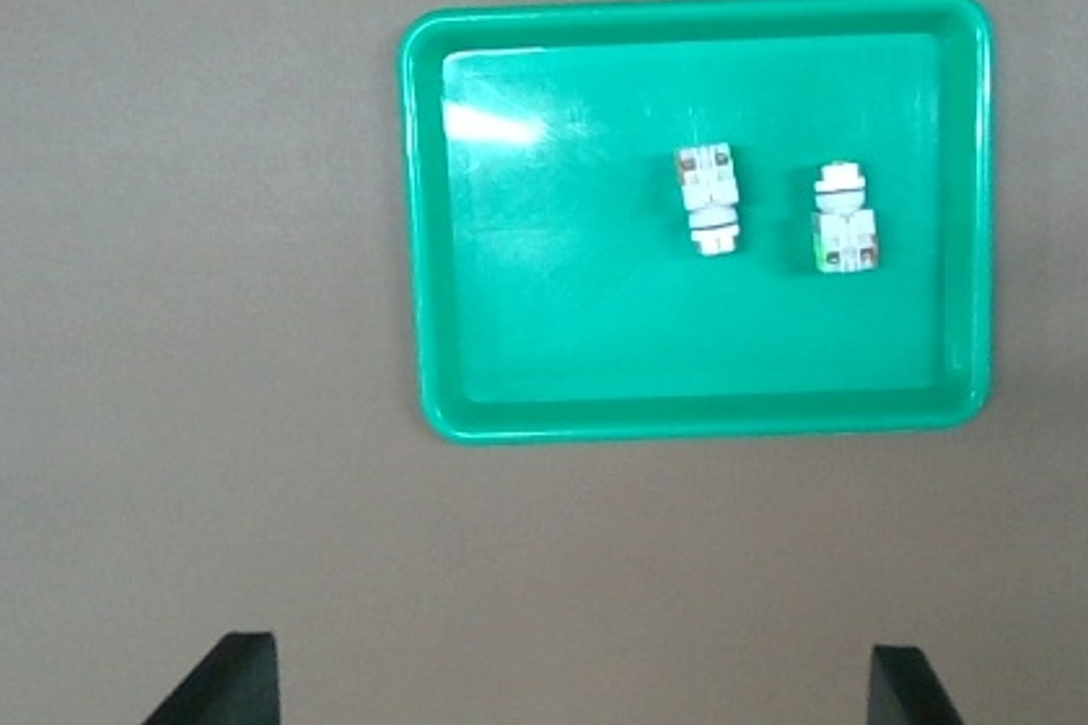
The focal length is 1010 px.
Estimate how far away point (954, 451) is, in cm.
62.5
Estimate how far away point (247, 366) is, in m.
0.62
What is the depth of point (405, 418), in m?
0.63
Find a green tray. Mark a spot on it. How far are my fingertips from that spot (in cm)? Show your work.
Where the fingertips would meet: pixel (574, 703), depth ≈ 16.4 cm
Green tray: pixel (573, 319), depth ≈ 61.5 cm
Ahead = object depth − fingertip depth = 61.5 − 16.4 = 45.1 cm
Right of the fingertips ≈ -2.9 cm
Down from the fingertips ≈ -6.5 cm
Distance = √(ahead² + right² + down²) = √(45.1² + (-2.9)² + (-6.5)²) = 45.7 cm
